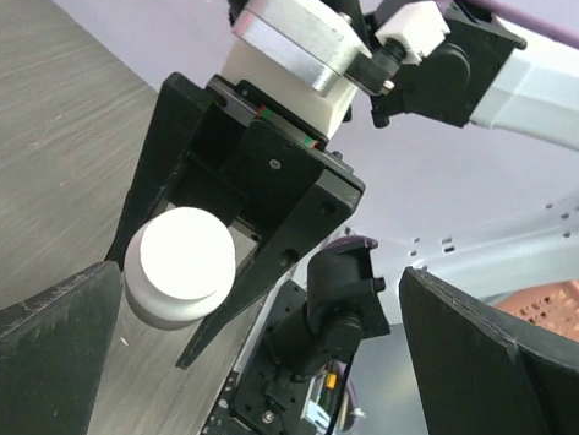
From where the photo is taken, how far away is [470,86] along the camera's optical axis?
27.6cm

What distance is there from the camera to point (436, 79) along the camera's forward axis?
263 mm

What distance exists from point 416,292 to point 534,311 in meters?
0.770

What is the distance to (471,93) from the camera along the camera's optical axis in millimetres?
279

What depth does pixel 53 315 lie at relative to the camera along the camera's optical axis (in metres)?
0.099

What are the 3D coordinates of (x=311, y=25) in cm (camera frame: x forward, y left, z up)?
(16.8, -0.8, 6.7)

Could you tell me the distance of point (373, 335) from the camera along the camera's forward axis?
1.406ft

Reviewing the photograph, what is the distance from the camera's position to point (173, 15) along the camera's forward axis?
0.651 m

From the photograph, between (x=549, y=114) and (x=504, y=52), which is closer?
(x=504, y=52)

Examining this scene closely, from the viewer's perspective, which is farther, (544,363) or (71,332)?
(71,332)

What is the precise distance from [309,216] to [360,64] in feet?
0.239

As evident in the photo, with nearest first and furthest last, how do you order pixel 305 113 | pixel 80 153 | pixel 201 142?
pixel 305 113
pixel 201 142
pixel 80 153

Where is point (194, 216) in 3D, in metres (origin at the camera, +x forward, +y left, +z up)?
(0.199, 0.040, 0.001)

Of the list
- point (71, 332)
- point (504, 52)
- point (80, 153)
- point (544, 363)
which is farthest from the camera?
point (80, 153)

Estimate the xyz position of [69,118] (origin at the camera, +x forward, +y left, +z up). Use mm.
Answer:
(524, 247, 111)

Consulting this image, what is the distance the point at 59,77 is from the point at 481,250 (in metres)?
0.496

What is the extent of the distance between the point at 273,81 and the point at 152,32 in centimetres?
53.1

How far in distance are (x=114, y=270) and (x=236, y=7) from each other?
17.3cm

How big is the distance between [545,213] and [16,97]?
0.516 meters

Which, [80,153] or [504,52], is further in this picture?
[80,153]

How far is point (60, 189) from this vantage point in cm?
45.4

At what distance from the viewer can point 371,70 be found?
174 mm

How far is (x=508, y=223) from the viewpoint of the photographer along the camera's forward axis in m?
0.396
